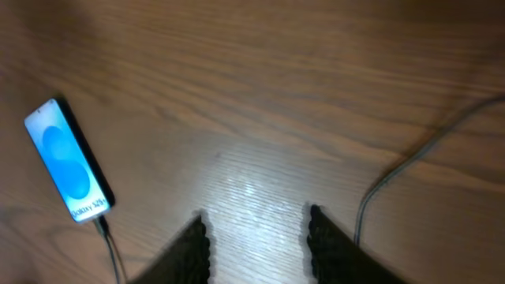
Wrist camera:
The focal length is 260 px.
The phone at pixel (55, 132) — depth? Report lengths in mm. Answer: 323 millimeters, roughly.
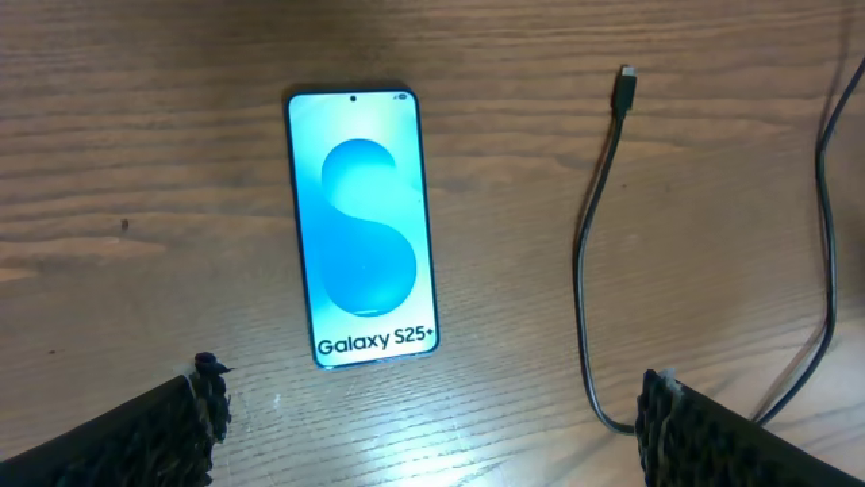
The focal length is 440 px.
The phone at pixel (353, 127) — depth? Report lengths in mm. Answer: 246 millimeters, roughly.
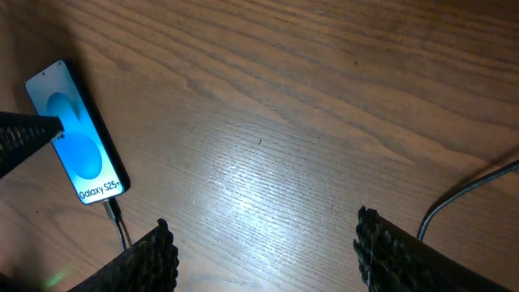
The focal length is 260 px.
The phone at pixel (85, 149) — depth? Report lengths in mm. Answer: 289 millimeters, roughly.
